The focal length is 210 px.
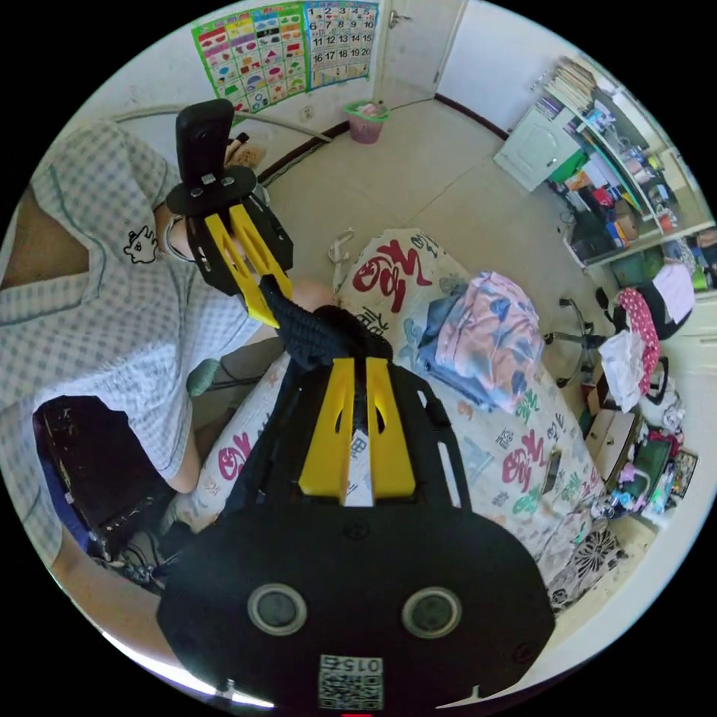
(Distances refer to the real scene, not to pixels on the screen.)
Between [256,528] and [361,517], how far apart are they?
0.03 m

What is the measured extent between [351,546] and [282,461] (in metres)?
0.04

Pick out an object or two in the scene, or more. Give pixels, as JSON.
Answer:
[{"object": "checked shirt", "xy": [94, 314]}, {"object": "gathered pants", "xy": [323, 334]}]

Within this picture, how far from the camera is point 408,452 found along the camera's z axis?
2.70 inches

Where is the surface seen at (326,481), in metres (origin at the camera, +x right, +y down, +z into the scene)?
(-0.010, 0.038, 0.060)

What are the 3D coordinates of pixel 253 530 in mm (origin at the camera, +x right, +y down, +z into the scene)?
(-27, 44, 40)

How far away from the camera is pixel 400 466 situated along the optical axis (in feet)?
0.21

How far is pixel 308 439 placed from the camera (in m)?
0.07

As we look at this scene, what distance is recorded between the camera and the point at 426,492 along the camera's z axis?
5.6cm

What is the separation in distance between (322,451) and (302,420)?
0.053ft

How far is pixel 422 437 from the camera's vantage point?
73mm

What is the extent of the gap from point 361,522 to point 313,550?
1.4 centimetres

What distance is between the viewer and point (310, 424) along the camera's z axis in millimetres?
78

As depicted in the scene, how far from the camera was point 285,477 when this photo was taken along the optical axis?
0.196 ft

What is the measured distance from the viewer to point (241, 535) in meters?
0.04
